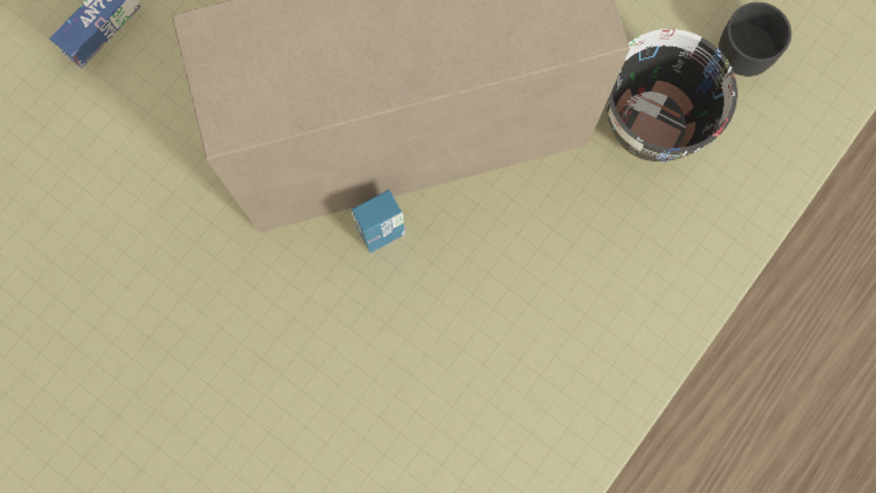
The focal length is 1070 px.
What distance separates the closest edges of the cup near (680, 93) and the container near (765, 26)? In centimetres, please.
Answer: 3.4 cm
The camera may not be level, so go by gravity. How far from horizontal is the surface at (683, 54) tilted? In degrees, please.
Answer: 80 deg
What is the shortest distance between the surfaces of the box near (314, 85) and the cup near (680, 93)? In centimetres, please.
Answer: 0.6 cm
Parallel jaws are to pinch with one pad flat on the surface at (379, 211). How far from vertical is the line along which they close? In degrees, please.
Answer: 0 deg
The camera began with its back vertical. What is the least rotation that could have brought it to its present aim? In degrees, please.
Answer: 78 deg
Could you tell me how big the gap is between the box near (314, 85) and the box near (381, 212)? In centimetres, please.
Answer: 1.2 cm
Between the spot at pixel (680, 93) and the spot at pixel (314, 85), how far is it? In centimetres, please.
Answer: 31.3 cm
